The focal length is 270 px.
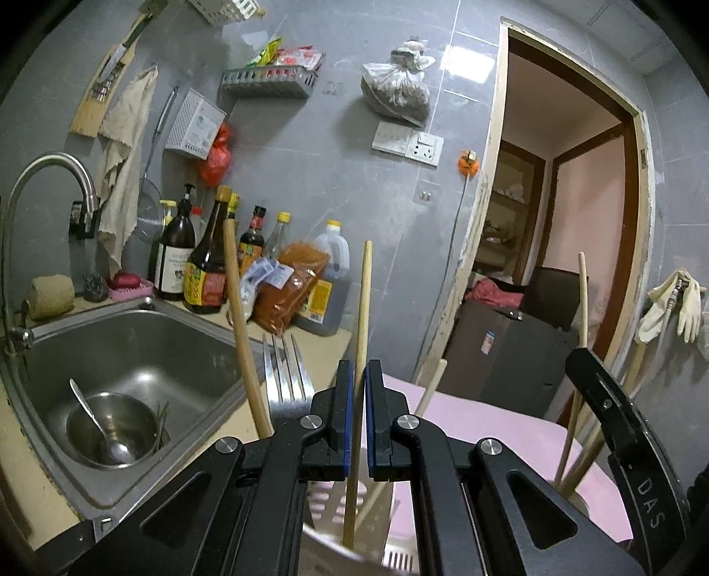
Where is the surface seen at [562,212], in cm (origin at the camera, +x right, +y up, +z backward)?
(139.4, 58.5, -137.5)

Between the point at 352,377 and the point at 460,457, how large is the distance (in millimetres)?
58

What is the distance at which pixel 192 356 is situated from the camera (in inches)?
17.73

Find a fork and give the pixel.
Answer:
[284,372]

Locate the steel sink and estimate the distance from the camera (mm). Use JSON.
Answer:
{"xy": [133, 337], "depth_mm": 412}

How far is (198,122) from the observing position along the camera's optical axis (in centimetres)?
45.7

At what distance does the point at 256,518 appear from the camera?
4.2 cm

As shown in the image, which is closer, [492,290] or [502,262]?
[492,290]

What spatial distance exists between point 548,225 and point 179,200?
2109mm

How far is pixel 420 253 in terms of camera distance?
2.135 feet

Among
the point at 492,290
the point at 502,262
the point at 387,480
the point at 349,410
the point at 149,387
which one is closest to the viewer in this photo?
the point at 387,480

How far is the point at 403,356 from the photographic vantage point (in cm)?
69.9

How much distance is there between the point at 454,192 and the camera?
0.616 m

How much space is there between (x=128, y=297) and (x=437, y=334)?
74.7 cm

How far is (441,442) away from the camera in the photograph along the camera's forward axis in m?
0.068

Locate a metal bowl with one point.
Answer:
[111,430]

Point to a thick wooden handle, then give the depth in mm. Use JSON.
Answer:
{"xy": [242, 328], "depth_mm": 102}

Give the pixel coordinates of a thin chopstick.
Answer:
[360, 337]

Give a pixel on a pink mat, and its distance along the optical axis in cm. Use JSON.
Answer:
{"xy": [487, 426], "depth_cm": 37.8}

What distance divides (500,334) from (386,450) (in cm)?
116.0

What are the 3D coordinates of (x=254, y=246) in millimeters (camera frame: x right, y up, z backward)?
(-250, 129, -627)

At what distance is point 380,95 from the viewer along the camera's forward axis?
50.9cm

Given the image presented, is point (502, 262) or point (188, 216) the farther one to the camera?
point (502, 262)
